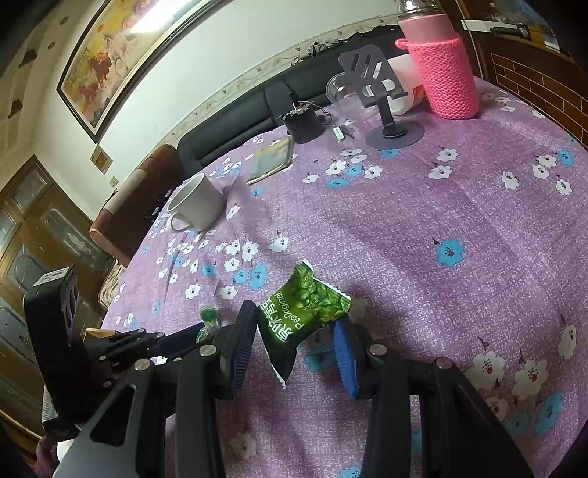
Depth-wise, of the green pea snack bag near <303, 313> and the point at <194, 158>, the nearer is the green pea snack bag near <303, 313>.
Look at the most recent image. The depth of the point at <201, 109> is one hundred thirty-seven centimetres.
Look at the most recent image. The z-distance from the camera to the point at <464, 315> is ten centimetres.
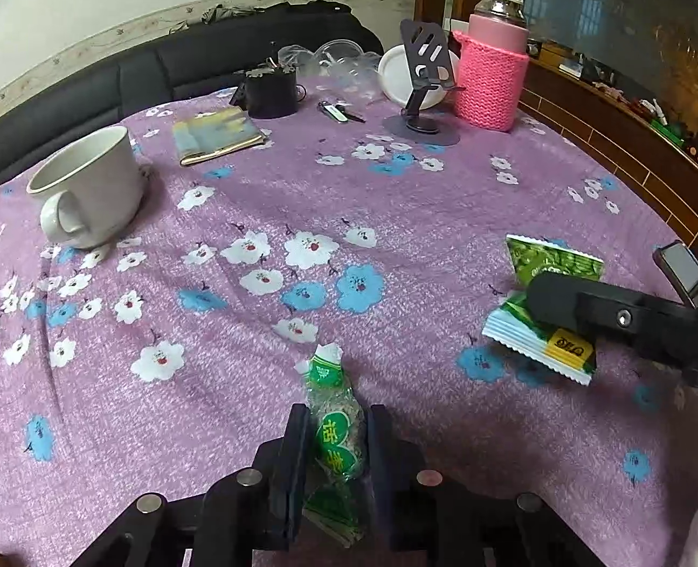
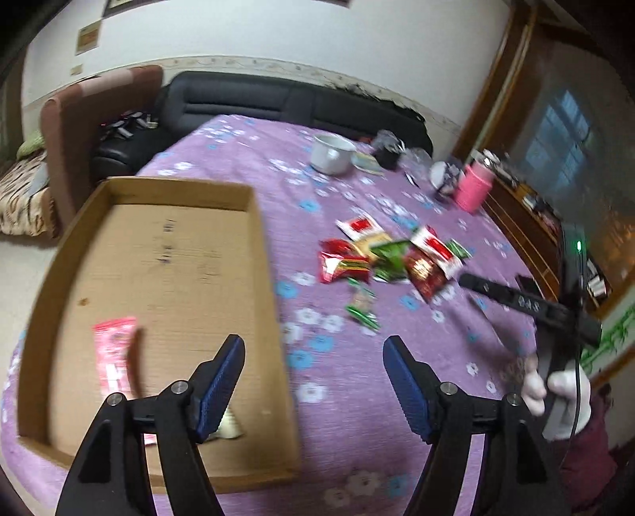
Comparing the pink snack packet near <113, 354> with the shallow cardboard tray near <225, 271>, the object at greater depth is the shallow cardboard tray.
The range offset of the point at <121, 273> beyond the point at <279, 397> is three centimetres.
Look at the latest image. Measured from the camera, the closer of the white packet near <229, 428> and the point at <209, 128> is the white packet near <229, 428>.
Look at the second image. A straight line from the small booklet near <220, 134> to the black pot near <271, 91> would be eight centimetres long.
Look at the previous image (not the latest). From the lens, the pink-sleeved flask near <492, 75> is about twenty-nine centimetres away.
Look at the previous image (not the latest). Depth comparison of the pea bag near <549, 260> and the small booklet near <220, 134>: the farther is the small booklet.
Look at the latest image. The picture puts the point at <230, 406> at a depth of fifteen centimetres.
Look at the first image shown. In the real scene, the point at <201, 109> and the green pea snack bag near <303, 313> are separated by one hundred eighty centimetres, point to point.
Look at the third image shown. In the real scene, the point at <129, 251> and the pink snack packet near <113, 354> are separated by twelve centimetres, point to point.
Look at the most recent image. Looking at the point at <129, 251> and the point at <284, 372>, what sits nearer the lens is the point at <284, 372>.
